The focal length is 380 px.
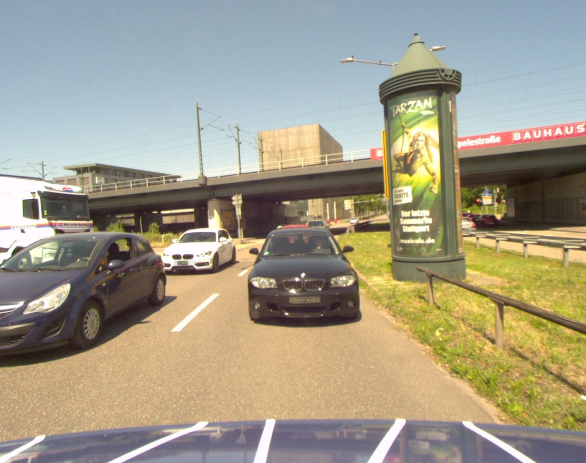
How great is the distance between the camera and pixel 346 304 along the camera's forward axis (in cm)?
564

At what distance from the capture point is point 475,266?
11342 mm

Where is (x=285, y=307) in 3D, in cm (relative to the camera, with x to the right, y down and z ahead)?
(-13, 108, 553)

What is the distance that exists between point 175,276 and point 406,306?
8.04 m

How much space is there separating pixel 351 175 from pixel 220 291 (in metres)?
30.3

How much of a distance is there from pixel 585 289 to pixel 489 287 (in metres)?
1.62

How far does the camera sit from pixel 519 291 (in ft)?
24.0

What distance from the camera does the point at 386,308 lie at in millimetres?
6847

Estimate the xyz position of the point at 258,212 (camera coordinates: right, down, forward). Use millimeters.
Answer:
(-5022, -2604, 53419)

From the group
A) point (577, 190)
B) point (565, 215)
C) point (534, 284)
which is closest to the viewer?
point (534, 284)

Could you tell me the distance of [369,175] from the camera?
123 ft

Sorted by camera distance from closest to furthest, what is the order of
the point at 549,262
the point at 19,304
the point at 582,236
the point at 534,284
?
the point at 19,304 → the point at 534,284 → the point at 549,262 → the point at 582,236

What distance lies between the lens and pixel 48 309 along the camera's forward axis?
4.33 metres

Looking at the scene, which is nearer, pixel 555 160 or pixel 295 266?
pixel 295 266

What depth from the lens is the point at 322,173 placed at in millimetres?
36881

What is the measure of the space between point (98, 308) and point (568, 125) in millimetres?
34426

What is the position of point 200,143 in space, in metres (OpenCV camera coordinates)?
(-10.29, -9.60, 41.41)

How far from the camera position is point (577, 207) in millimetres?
35668

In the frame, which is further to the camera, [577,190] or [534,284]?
[577,190]

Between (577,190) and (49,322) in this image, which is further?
(577,190)

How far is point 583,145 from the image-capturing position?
2906cm

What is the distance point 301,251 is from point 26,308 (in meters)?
5.63

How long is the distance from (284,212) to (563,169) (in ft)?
140
